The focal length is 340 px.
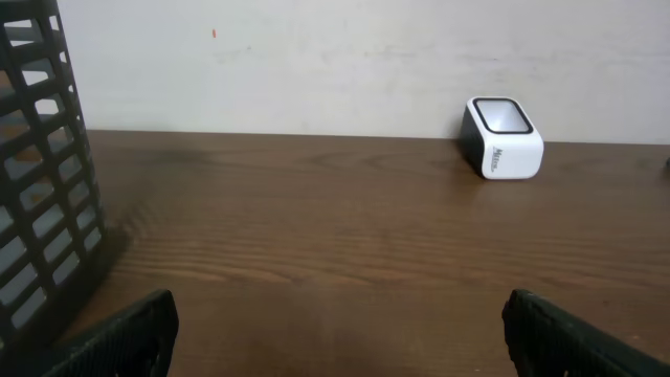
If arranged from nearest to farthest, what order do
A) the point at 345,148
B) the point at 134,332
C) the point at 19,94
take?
the point at 134,332 → the point at 19,94 → the point at 345,148

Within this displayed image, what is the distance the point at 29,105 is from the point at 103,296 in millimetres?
173

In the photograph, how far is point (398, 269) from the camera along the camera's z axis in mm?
338

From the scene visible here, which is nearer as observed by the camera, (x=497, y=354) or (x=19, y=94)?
(x=19, y=94)

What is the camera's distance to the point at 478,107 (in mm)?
510

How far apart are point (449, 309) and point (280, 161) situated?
330 millimetres

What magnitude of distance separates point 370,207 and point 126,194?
0.316 metres

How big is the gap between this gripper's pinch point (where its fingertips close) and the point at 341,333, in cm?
19.9

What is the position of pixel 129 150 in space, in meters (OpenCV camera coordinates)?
(-0.336, -0.064, 0.545)

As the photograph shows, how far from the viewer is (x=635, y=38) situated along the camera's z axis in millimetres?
528

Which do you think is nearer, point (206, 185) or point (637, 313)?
point (637, 313)

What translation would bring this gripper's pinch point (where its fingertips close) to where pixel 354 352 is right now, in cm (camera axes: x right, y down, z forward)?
(1.4, 9.2, 16.7)

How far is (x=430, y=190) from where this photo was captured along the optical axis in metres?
0.464

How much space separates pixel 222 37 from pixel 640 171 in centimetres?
68.6

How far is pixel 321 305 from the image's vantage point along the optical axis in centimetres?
29.9

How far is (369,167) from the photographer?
1.691 ft

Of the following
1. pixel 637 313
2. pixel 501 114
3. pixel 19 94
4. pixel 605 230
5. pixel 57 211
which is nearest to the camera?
pixel 19 94

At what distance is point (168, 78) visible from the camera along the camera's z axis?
562mm

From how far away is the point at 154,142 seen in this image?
22.45 inches

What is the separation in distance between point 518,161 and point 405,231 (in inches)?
8.53

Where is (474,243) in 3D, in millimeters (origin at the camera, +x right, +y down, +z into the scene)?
(151, 59, 373)

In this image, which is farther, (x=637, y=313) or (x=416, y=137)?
(x=416, y=137)

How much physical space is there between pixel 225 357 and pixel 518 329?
0.758 ft

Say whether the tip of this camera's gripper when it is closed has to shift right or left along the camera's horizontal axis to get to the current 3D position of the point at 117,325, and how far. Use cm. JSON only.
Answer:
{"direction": "left", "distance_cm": 4.5}

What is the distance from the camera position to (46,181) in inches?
8.88

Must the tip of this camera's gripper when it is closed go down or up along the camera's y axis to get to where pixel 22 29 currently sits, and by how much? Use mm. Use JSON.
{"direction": "up", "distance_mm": 131}

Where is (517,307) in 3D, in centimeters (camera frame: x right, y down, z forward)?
(4.8, 3.1, 8.9)
